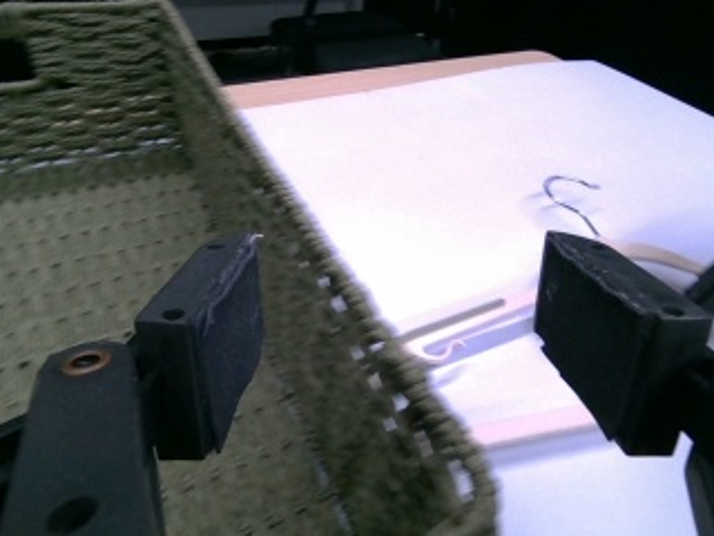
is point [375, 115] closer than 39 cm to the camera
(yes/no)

no

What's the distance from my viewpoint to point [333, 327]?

around 17.0 cm

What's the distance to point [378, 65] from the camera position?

around 105.2 cm

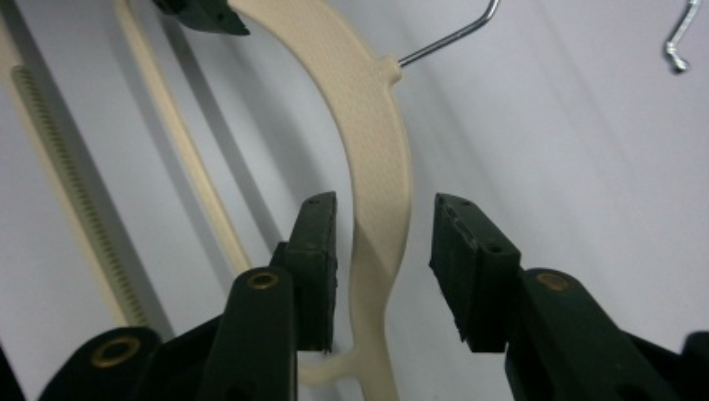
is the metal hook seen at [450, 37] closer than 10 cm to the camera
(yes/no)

no

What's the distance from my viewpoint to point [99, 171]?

around 15.0 cm

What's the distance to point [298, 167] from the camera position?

around 15.6 cm

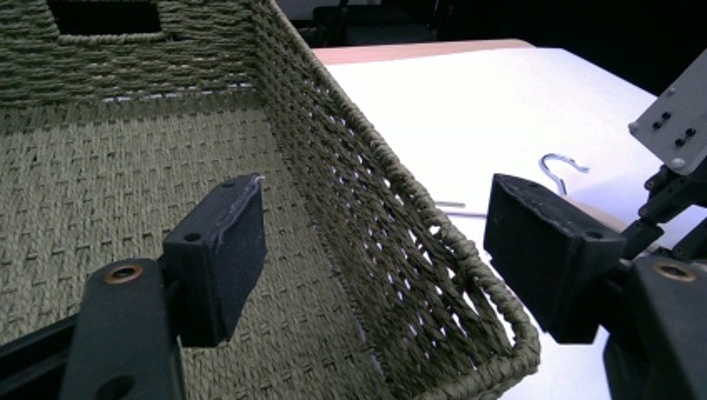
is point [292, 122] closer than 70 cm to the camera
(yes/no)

yes

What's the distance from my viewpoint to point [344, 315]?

around 22.9 cm

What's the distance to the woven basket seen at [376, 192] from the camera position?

around 18.1 cm

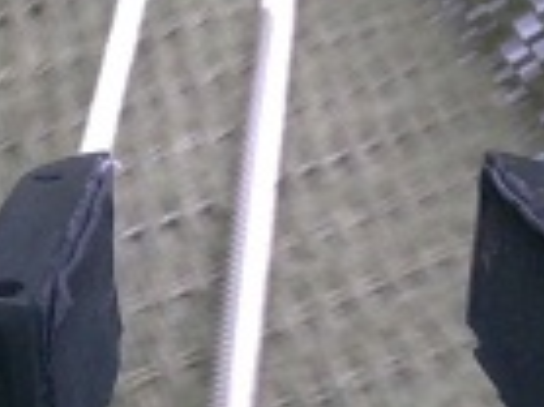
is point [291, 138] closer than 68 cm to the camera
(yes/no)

yes

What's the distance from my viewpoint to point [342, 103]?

around 30.1 cm

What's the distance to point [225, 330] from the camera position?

around 25.4 cm

